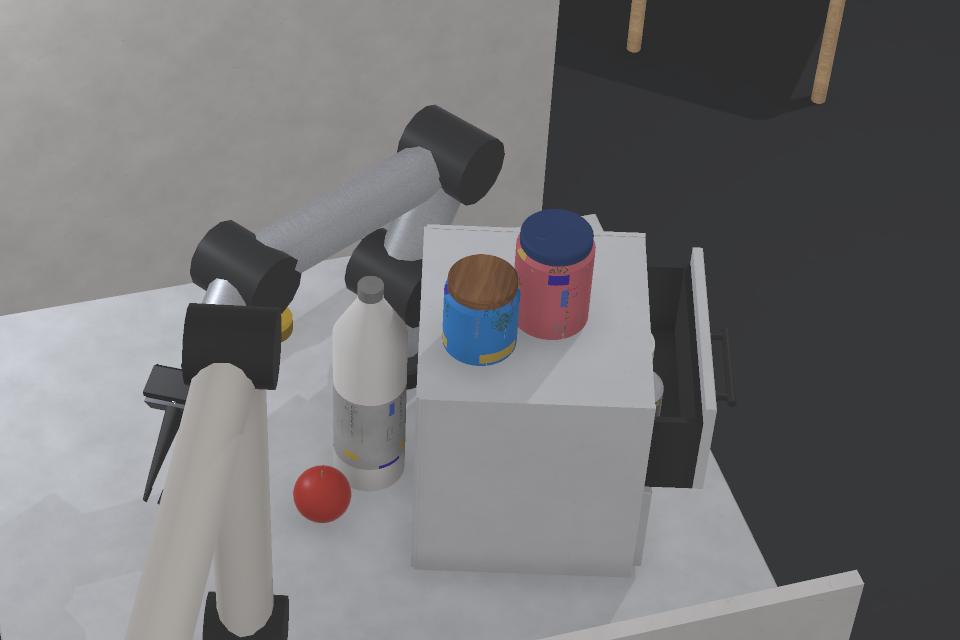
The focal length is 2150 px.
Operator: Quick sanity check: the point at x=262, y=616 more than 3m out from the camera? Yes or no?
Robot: no
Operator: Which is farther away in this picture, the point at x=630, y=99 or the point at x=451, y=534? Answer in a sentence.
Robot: Looking at the point at x=630, y=99 and the point at x=451, y=534, the one further back is the point at x=630, y=99.
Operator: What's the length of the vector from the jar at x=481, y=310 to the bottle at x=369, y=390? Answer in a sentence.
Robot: Measured in 3D, the distance from the jar at x=481, y=310 to the bottle at x=369, y=390 is 0.25m.
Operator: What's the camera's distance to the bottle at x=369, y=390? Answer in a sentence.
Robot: Relative to the camera, the bottle at x=369, y=390 sits at a depth of 2.50m.
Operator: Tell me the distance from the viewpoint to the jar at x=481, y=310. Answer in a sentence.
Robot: The distance between the camera and the jar at x=481, y=310 comes out to 2.31m.
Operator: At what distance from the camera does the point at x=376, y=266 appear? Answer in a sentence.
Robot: Measured from the camera, the point at x=376, y=266 is 2.65m away.
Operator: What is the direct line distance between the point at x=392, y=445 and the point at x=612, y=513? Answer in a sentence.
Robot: As the crow flies, the point at x=392, y=445 to the point at x=612, y=513 is 0.29m.
